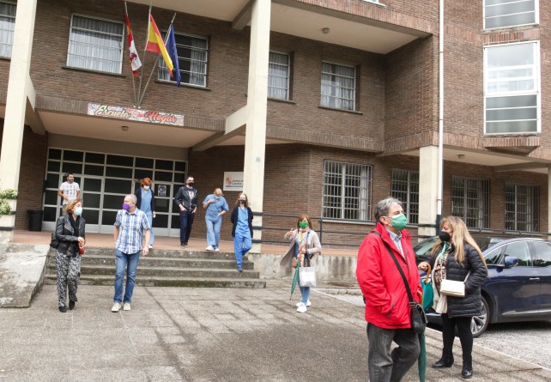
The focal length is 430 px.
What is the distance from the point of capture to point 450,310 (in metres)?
4.98

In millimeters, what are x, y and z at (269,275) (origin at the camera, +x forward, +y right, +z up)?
(10880, -200, -2135)

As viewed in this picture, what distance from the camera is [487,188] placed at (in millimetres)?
18504

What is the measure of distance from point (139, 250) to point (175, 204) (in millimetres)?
9341

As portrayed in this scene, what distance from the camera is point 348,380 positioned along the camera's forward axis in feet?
14.4

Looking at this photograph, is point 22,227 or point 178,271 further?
point 22,227

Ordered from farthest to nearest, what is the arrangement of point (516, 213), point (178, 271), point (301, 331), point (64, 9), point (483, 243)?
point (516, 213) > point (64, 9) > point (178, 271) > point (483, 243) > point (301, 331)

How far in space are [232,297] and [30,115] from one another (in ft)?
25.7

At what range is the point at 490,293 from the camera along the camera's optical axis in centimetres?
695

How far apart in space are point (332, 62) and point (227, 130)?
517 centimetres

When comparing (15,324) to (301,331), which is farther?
(301,331)

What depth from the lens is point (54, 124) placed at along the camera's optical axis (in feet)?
41.6

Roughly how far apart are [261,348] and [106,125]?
32.3ft

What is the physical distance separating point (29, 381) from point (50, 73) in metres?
10.3

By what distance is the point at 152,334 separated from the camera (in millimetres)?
5311

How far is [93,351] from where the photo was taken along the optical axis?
4.50 m

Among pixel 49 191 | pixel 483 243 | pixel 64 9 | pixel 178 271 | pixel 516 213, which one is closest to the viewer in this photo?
pixel 483 243

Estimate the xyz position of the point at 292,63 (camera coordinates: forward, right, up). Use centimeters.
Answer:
(1490, 54, 442)

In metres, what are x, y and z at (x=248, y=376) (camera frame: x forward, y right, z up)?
(4.22, -0.28, -1.81)

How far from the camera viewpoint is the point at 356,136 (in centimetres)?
1537

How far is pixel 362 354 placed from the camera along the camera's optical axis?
5.35 m

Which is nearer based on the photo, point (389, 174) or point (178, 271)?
point (178, 271)

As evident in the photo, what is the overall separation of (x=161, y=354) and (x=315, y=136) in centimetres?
1074
